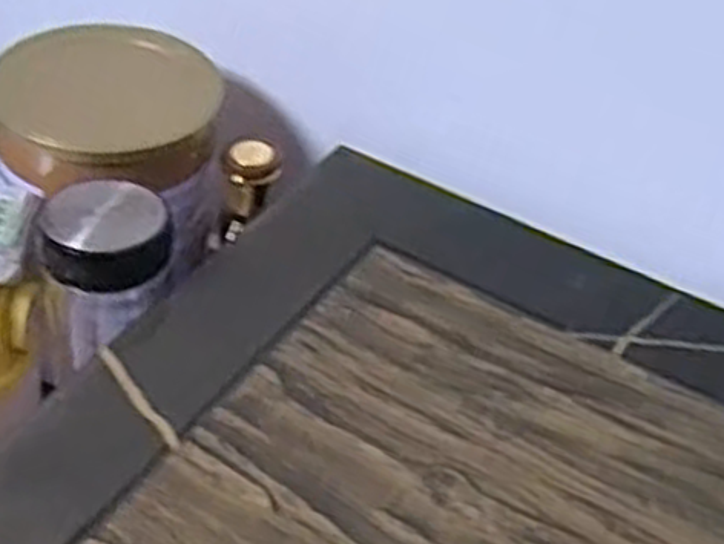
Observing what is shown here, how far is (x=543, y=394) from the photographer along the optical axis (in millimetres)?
530

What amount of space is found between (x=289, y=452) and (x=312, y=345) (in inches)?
2.55

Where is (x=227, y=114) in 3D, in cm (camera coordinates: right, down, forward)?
(-7.6, -8.9, 63.2)

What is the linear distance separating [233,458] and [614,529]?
160 millimetres

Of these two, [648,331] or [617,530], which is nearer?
[617,530]

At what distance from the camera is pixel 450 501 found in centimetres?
47.4

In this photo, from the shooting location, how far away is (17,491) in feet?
1.439

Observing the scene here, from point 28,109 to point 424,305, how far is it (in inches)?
9.38

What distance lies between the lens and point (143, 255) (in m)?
0.521

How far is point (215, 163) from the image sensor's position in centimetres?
63.6

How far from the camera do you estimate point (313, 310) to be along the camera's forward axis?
0.551 m

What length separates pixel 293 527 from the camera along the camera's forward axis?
1.481 feet

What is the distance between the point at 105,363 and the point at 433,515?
16.1cm

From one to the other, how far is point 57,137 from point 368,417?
0.240 metres

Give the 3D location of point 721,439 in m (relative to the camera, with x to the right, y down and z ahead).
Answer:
(0.160, 0.076, 0.526)

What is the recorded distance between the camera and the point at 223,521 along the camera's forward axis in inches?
17.58

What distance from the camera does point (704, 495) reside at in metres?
0.499

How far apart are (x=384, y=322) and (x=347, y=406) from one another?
0.193 feet

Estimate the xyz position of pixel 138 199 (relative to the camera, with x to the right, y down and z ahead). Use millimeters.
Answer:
(-108, -35, 536)

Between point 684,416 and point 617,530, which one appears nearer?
point 617,530
